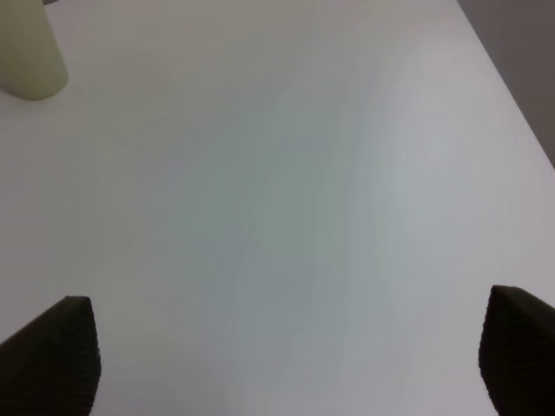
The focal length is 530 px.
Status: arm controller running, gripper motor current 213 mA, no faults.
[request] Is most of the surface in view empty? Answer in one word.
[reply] Yes
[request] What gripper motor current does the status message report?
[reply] The status message reports a gripper motor current of 213 mA.
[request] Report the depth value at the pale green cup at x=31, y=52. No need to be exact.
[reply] It's about 0.47 metres away.
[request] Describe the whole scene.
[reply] A smooth, pale grey-white surface fills most of the view and is largely bare. A pale yellowish-green, rounded object, possibly a cup, is partly visible in the top left corner. Two dark gripper fingers reach in from the lower left and lower right, and a darker area lies beyond the surface's edge on the right.
